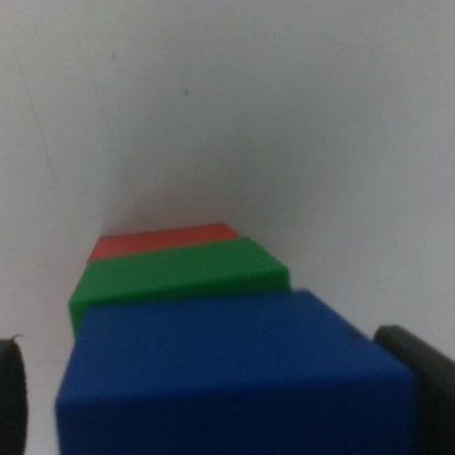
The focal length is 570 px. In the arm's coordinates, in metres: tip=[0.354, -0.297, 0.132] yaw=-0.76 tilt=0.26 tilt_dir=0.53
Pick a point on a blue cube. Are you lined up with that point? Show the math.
Blue cube: pixel (240, 374)
Where the gripper would land: (205, 367)
Offset right in the image ≈ 0.003 m
Offset up in the image ≈ 0.007 m
Image right, in the arm's axes = (cos(yaw), sin(yaw)) = (cos(-0.76), sin(-0.76)) = (0.725, -0.689)
Image up, in the arm's axes = (-sin(yaw), cos(yaw)) = (0.689, 0.725)
Move = offset right × image right + offset up × image up = 0.003 × (0.725, -0.689) + 0.007 × (0.689, 0.725) = (0.007, 0.003) m
New position = tip + move = (0.354, -0.297) + (0.007, 0.003) = (0.361, -0.294) m
Length of the move = √(0.007² + 0.003²) = 0.008 m
Lined up (within 0.02 m)? 0.008 < 0.02, so yes
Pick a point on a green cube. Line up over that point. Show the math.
Green cube: pixel (224, 267)
Where the gripper would land: (205, 367)
Offset right in the image ≈ 0.010 m
Offset up in the image ≈ 0.013 m
Image right, in the arm's axes = (cos(yaw), sin(yaw)) = (cos(-0.76), sin(-0.76)) = (0.725, -0.689)
Image up, in the arm's axes = (-sin(yaw), cos(yaw)) = (0.689, 0.725)
Move = offset right × image right + offset up × image up = 0.010 × (0.725, -0.689) + 0.013 × (0.689, 0.725) = (0.016, 0.003) m
New position = tip + move = (0.354, -0.297) + (0.016, 0.003) = (0.370, -0.294) m
Length of the move = √(0.016² + 0.003²) = 0.016 m
Lined up to begin with (within 0.02 m)? 0.016 < 0.02, so yes
